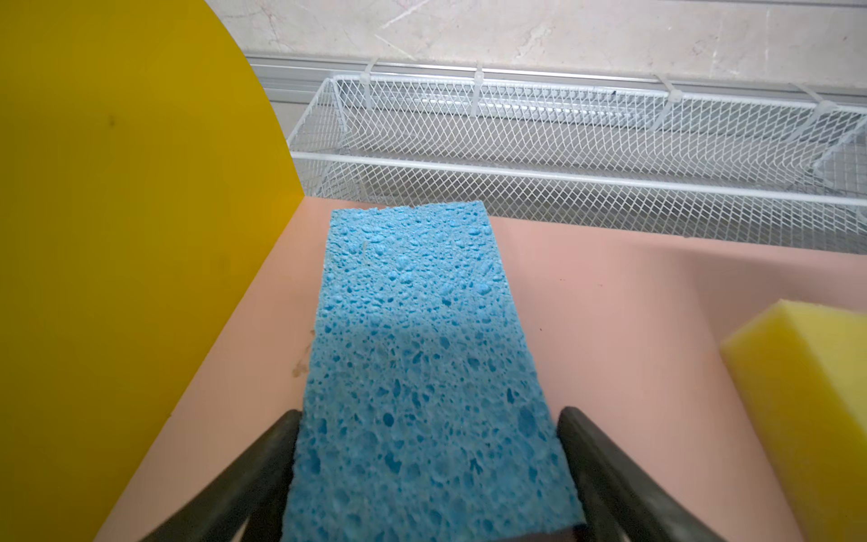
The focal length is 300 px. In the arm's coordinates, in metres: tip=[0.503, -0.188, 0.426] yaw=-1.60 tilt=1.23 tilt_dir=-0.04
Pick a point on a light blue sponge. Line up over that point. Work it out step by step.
Light blue sponge: pixel (413, 327)
Where the gripper would land: (433, 431)
Offset right in the picture ≈ -0.008 m
Offset up in the picture ≈ 0.024 m
Picture right, in the arm's axes = (cos(yaw), sin(yaw)) = (cos(-1.60), sin(-1.60)) = (-0.029, -1.000)
Picture up, in the arm's axes = (-sin(yaw), cos(yaw)) = (1.000, -0.029)
Move = offset right * picture right + offset up * picture up = -0.008 * (-0.029, -1.000) + 0.024 * (1.000, -0.029) = (0.024, 0.007) m
New position = tip + move = (0.503, -0.188) + (0.024, 0.007) = (0.527, -0.181) m
Distance to move = sqrt(0.024^2 + 0.007^2) = 0.025 m
Lined up before moving (within 0.02 m)? 0.025 >= 0.02, so no
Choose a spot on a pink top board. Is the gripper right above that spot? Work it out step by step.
Pink top board: pixel (610, 291)
Where the gripper would land: (433, 431)
Offset right in the picture ≈ 0.078 m
Offset up in the picture ≈ 0.054 m
Picture right, in the arm's axes = (cos(yaw), sin(yaw)) = (cos(-1.60), sin(-1.60)) = (-0.029, -1.000)
Picture up, in the arm's axes = (-sin(yaw), cos(yaw)) = (1.000, -0.029)
Move = offset right * picture right + offset up * picture up = 0.078 * (-0.029, -1.000) + 0.054 * (1.000, -0.029) = (0.052, -0.080) m
New position = tip + move = (0.503, -0.188) + (0.052, -0.080) = (0.555, -0.268) m
Distance to move = sqrt(0.052^2 + (-0.080)^2) = 0.095 m
Lined up (within 0.02 m)? 0.095 >= 0.02, so no
